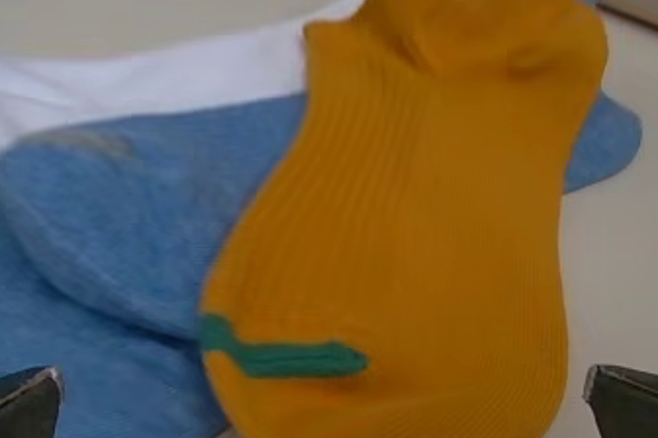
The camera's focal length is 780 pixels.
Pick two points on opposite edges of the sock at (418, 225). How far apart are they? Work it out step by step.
True span ≈ 7.9 cm
Opposite edges: (277, 169), (559, 282)
Span in pixels = sqrt((559 - 277)^2 + (282 - 169)^2) = 304 px
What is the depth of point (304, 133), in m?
0.226
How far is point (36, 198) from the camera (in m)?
0.181
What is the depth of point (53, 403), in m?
0.100
